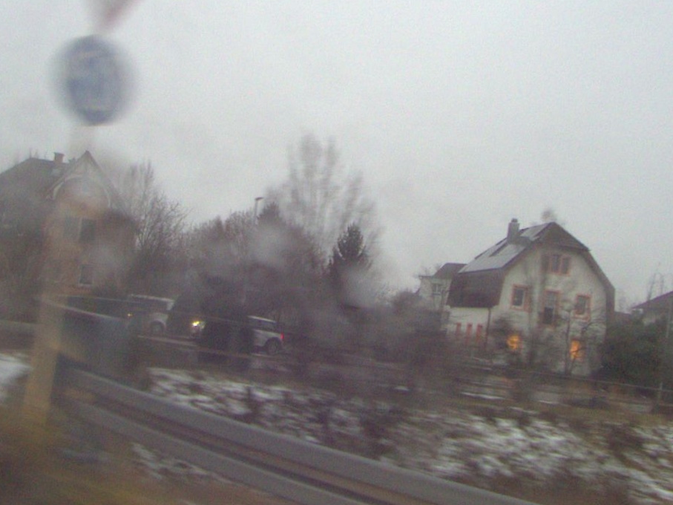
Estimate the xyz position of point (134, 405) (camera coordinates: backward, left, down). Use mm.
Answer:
(-12520, 3552, 2594)

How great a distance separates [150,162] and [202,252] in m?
41.5

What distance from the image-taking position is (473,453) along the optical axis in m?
14.8

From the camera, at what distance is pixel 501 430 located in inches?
645

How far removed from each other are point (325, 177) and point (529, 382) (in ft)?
27.8

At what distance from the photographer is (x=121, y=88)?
5218mm

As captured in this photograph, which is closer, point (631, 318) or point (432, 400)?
point (432, 400)

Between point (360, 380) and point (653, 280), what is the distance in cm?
5074

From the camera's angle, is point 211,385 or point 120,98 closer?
point 120,98

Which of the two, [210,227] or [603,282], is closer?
[210,227]

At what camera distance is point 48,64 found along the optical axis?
4.82 m

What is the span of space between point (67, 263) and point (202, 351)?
19811 mm

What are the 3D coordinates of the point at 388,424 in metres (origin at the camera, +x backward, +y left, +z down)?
(-8.55, -0.60, 1.94)

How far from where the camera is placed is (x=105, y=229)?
99.9 feet

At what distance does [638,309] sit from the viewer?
53.7 meters

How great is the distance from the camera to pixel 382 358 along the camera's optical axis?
8568mm

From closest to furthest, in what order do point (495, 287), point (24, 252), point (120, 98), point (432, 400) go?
point (120, 98), point (432, 400), point (24, 252), point (495, 287)

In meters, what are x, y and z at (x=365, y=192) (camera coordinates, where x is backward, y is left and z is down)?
(-18.66, -0.69, -1.44)

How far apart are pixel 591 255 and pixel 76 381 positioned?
5031 cm

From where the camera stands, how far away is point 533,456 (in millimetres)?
16184

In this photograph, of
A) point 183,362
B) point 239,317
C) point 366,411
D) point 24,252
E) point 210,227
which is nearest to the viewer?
point 366,411

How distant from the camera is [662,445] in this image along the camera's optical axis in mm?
20660

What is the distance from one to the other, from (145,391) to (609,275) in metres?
45.2
